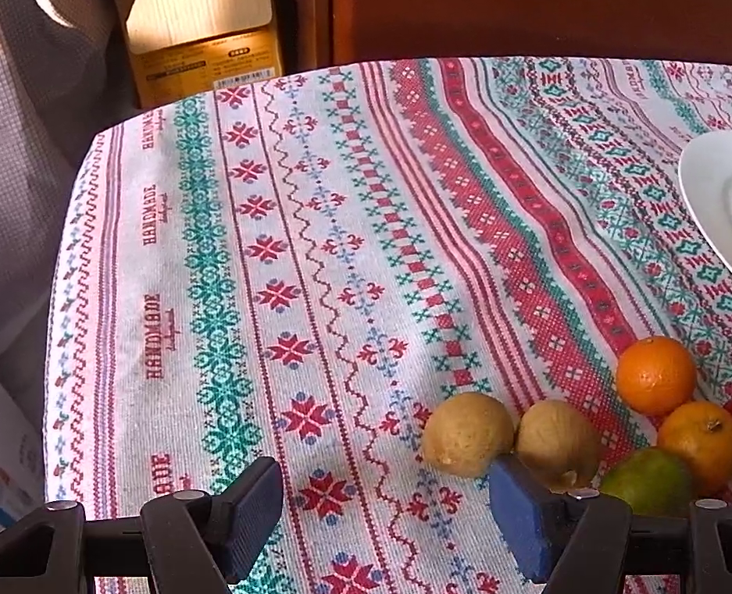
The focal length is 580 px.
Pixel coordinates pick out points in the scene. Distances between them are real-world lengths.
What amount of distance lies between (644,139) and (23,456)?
1.769 ft

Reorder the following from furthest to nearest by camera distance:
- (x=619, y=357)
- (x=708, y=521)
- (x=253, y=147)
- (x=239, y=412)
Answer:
(x=253, y=147)
(x=619, y=357)
(x=239, y=412)
(x=708, y=521)

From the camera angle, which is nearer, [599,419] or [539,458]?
[539,458]

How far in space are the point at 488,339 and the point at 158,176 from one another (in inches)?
6.92

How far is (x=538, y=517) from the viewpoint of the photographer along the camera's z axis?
101 mm

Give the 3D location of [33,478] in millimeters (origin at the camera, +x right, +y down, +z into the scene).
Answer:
(-303, 160, 449)

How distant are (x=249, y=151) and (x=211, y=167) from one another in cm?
2.3

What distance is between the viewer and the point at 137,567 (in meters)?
0.086

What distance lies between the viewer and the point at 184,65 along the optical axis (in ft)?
1.489

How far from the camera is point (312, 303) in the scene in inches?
8.84

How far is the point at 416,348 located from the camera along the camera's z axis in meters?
0.206

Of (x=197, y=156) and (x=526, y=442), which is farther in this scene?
(x=197, y=156)

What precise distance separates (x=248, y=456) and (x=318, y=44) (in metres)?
0.267

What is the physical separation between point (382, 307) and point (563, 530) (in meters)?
0.136

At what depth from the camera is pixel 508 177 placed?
0.924 feet

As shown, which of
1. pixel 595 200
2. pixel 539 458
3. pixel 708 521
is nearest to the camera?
pixel 708 521

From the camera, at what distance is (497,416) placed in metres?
0.165

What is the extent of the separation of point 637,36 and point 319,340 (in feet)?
1.096

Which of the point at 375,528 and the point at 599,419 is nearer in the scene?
the point at 375,528

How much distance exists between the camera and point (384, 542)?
16.0 cm

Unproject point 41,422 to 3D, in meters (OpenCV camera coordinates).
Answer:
(-0.319, 0.118, 0.498)

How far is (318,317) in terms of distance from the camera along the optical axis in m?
0.220

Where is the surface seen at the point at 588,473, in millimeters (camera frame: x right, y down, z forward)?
(66, 52, 159)
